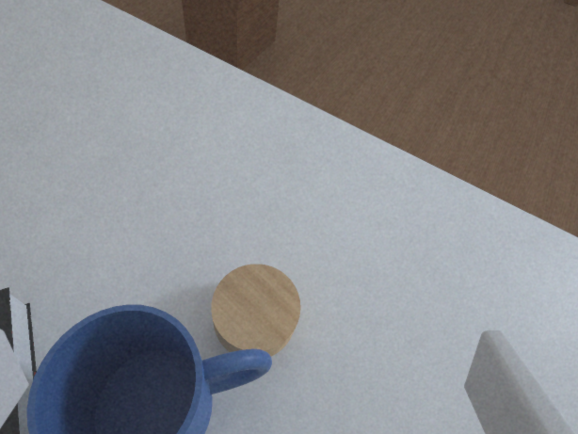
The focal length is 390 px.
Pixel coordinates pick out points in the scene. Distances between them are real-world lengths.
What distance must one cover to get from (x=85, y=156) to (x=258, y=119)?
0.162 m

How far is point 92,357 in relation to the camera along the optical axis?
21.6cm

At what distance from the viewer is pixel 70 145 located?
0.347 m

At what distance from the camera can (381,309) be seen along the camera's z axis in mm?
301

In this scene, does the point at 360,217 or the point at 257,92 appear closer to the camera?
the point at 360,217

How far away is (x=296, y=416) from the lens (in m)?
0.257

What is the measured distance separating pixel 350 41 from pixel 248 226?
1.817 metres

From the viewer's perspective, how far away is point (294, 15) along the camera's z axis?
76.80 inches

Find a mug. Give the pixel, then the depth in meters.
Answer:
(130, 387), 0.251 meters

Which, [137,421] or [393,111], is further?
[393,111]

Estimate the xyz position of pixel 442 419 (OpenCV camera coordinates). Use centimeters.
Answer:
(10.2, 13.4, 26.7)

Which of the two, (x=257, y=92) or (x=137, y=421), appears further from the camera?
(x=257, y=92)

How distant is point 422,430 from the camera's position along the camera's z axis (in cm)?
26.2

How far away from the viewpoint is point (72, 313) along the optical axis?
0.898 feet

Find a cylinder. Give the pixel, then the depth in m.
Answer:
(255, 309), 0.263 m

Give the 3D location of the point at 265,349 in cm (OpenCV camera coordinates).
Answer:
(-1.5, 8.4, 25.1)

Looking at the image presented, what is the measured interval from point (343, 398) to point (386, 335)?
0.055 metres

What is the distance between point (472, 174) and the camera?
1.527 m

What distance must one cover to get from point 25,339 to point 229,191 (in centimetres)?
17.8
